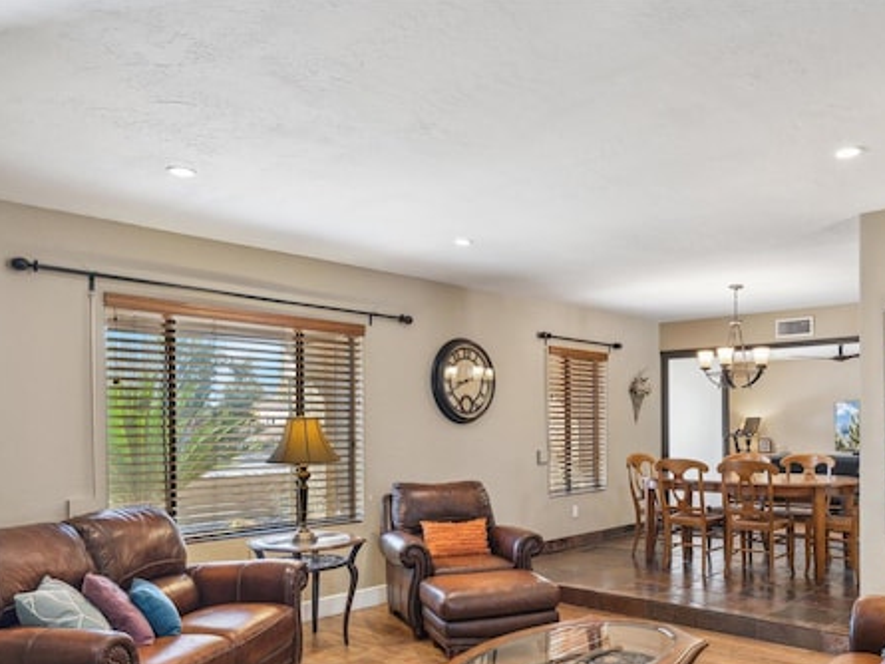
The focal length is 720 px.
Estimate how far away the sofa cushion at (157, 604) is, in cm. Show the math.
Edges: (135, 578), (176, 635)
Physical size ≈ 30.8 cm
Apparent size = sqrt((176 - 135)^2 + (635 - 578)^2) = 70 px
Depth = focal length * physical size / apparent size = 720 * 30.8 / 70 = 316.8 cm
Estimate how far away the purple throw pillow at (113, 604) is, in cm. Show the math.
Edges: (86, 573), (149, 643)
Physical size ≈ 39.2 cm
Apparent size = sqrt((149 - 86)^2 + (643 - 573)^2) = 94 px
Depth = focal length * physical size / apparent size = 720 * 39.2 / 94 = 300.3 cm
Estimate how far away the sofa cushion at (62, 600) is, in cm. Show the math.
Edges: (14, 611), (106, 618)
Physical size ≈ 35.9 cm
Apparent size = sqrt((106 - 14)^2 + (618 - 611)^2) = 92 px
Depth = focal length * physical size / apparent size = 720 * 35.9 / 92 = 281.0 cm
